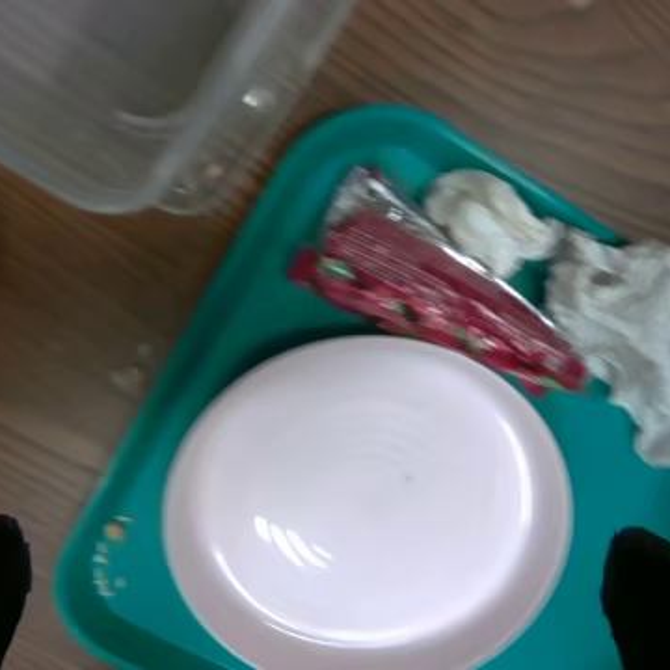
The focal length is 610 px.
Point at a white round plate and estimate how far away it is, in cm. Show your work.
Pixel: (367, 501)
Opposite edges: (164, 503), (570, 503)
Apparent size = 570 - 164 = 406 px
Actual size ~ 18.6 cm
Depth = focal length * actual size / apparent size = 610 * 18.6 / 406 = 27.9 cm
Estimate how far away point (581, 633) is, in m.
0.321
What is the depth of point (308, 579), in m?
0.304
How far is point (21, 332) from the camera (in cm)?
27.8
